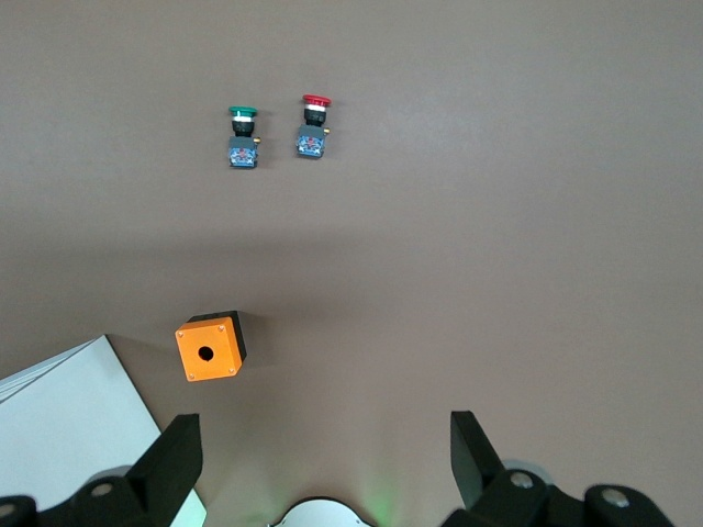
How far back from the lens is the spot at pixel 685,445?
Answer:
It's roughly 27.1 in from the lens.
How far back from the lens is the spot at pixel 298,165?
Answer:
It's roughly 23.5 in from the lens.
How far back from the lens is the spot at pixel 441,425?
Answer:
It's roughly 27.0 in from the lens.
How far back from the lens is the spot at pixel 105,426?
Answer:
It's roughly 22.8 in from the lens.
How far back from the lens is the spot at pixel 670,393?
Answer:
It's roughly 26.3 in from the lens.
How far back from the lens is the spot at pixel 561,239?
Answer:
It's roughly 24.3 in from the lens.
